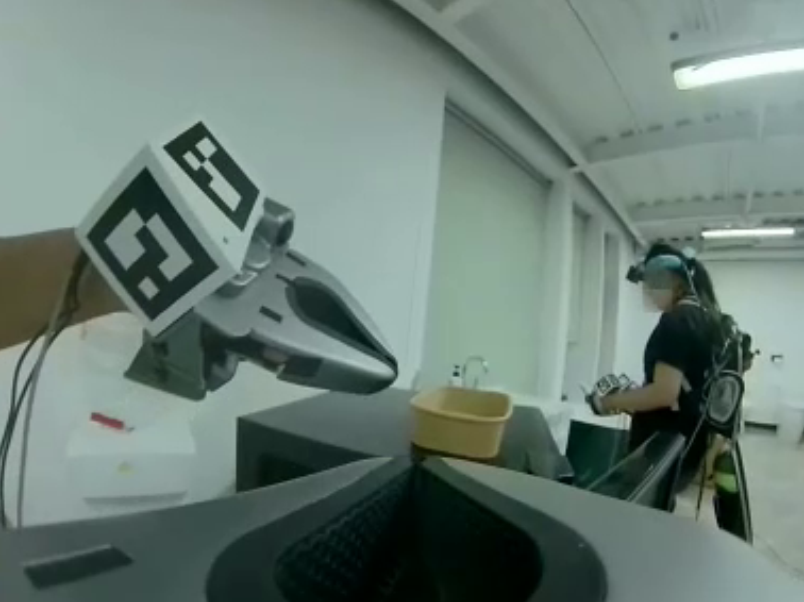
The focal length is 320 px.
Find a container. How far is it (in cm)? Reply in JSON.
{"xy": [460, 422], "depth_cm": 31.4}
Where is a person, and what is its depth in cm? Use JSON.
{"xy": [685, 356], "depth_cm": 91.6}
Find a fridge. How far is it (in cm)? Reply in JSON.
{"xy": [313, 437], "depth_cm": 30.7}
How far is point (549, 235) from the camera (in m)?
2.568
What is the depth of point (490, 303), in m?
2.039
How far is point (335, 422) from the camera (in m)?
0.366
